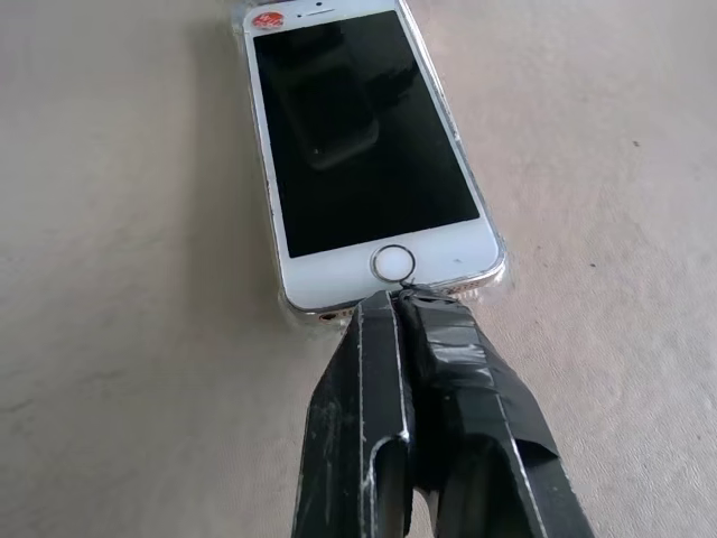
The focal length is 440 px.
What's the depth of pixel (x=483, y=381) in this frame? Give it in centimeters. 6.2 cm
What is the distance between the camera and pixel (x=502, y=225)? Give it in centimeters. 13.5 cm
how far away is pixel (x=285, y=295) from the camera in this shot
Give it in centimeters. 11.3 cm
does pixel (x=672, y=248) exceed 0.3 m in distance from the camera no
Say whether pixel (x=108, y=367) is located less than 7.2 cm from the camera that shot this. no
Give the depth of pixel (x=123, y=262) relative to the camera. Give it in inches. 5.2 in
